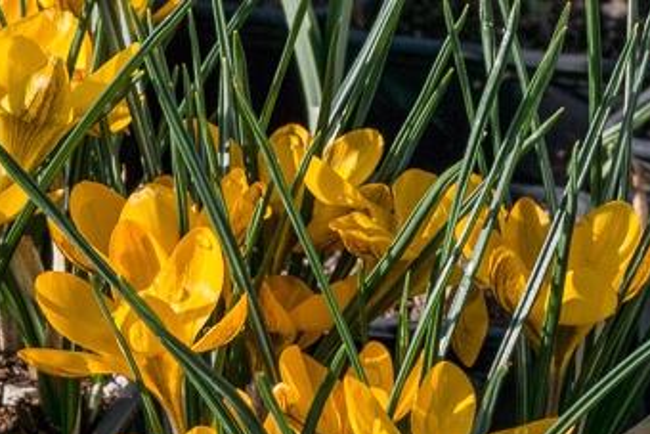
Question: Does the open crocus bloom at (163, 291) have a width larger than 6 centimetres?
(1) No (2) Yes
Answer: 1

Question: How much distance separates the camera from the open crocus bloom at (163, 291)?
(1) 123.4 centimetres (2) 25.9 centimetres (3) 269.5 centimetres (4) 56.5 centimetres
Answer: 4

